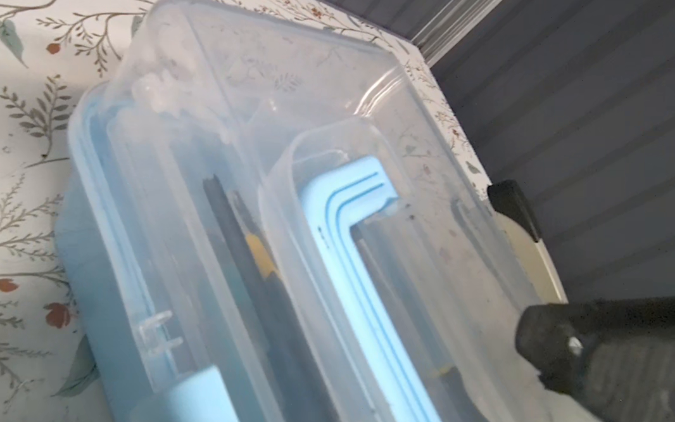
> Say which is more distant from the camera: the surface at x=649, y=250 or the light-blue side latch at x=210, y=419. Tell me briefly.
The more distant is the surface at x=649, y=250.
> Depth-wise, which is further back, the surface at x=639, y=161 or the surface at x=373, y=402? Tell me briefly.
Probably the surface at x=639, y=161.
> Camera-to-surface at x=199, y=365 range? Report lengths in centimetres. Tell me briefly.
I'd say 10.0 centimeters.
